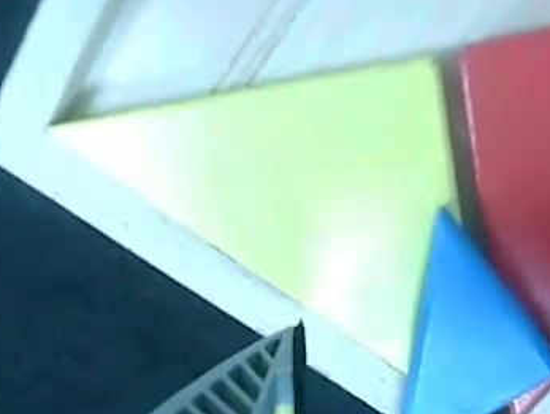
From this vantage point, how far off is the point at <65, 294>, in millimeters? 154 mm
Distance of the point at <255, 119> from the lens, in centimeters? 12.6 cm
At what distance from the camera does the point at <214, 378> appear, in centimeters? 10.8 cm
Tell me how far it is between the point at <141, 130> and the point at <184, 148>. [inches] 0.3 in
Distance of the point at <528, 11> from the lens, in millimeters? 114 mm
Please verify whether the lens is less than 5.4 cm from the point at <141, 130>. no
